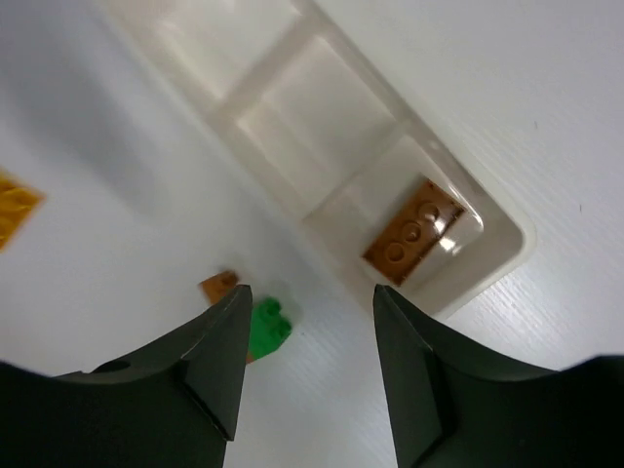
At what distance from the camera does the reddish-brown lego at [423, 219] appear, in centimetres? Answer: 23.7
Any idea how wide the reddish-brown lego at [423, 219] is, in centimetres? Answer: 2.9
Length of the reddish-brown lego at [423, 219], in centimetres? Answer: 6.3
